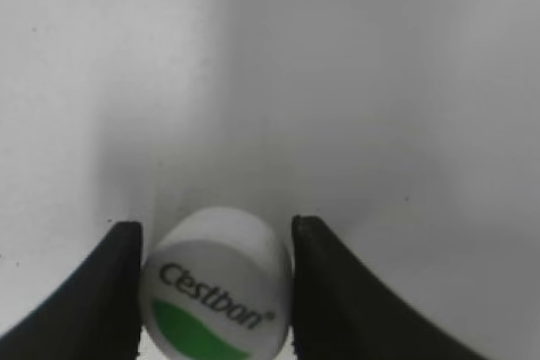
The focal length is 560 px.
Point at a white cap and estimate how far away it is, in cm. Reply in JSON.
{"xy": [217, 277], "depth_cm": 10.2}
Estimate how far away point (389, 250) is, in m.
0.118
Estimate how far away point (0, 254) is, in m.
0.123
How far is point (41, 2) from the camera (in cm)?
10.7
